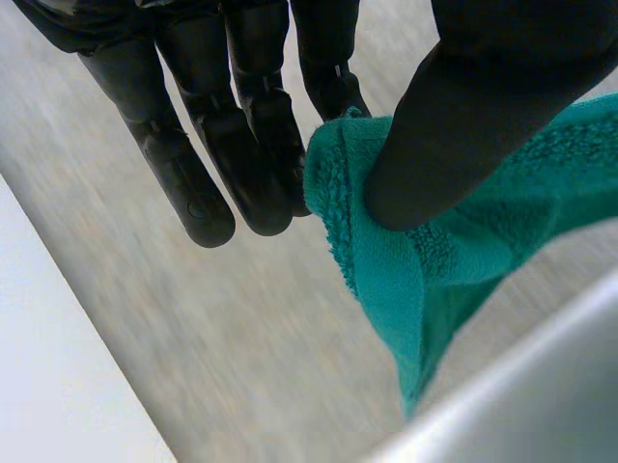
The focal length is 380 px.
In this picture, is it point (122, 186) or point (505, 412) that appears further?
point (122, 186)

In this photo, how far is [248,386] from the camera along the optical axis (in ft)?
1.826

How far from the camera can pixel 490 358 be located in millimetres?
556

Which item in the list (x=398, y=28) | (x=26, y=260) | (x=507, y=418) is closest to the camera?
(x=507, y=418)

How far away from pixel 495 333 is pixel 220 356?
1.347 feet

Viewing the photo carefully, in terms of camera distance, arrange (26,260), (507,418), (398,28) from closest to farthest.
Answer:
(507,418) → (26,260) → (398,28)

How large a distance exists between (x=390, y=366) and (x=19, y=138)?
68.9cm

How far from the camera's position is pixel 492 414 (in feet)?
1.482

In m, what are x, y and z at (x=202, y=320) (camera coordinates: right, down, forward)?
(-0.162, 0.130, 0.570)

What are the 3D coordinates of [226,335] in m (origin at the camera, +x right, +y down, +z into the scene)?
(-0.125, 0.150, 0.566)

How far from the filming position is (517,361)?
527mm

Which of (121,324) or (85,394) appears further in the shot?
(121,324)

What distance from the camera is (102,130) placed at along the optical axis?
0.610 m

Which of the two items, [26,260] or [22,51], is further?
[22,51]

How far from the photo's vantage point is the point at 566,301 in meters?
0.565

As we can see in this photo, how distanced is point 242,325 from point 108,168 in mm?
330

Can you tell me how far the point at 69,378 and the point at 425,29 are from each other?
0.722 m

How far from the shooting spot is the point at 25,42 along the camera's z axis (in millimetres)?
630

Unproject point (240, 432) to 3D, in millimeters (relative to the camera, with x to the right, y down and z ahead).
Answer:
(-101, 289, 549)

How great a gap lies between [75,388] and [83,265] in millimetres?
206

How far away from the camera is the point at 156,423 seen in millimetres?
551

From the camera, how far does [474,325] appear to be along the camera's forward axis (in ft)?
1.839

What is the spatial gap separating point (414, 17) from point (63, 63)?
589 mm
